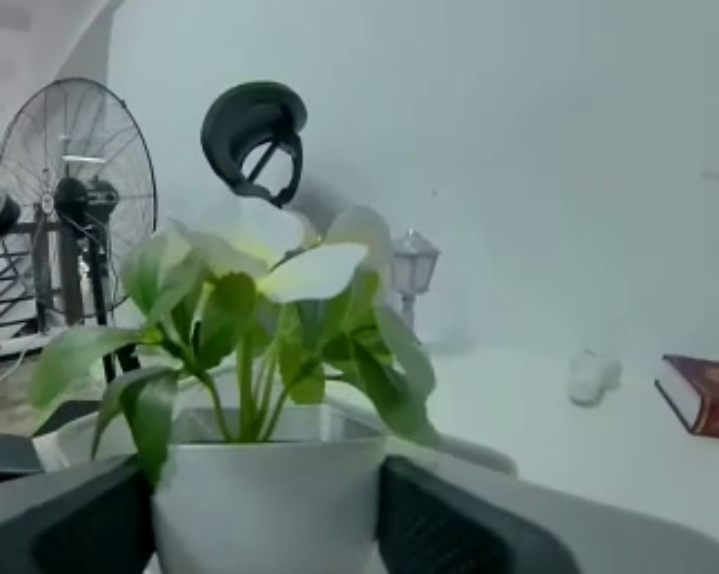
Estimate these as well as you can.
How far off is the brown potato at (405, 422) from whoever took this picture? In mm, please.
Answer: no brown potato visible
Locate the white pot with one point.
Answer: (270, 530)
